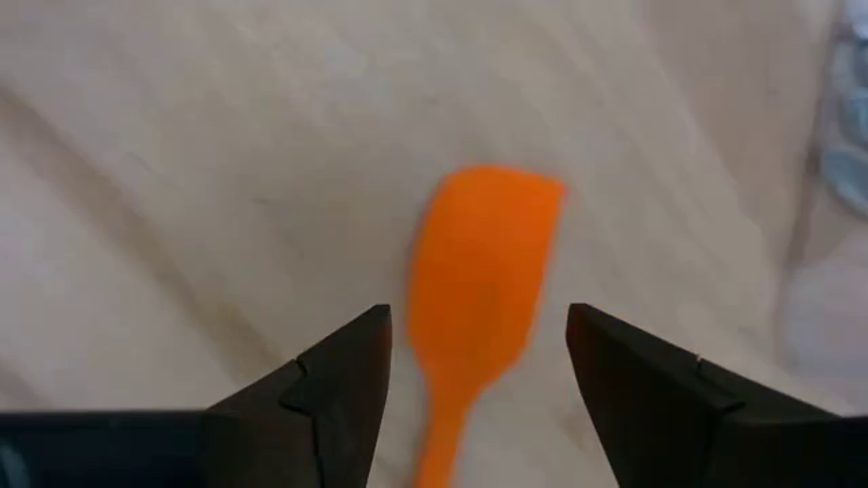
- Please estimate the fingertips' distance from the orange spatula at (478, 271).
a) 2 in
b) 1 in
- b
